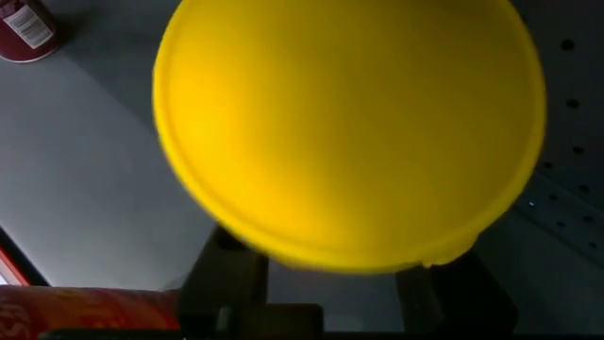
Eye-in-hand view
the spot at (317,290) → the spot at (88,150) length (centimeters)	23
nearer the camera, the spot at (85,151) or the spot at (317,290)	spot at (317,290)
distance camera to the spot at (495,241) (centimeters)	24
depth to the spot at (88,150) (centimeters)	27
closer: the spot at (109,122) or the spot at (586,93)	spot at (586,93)
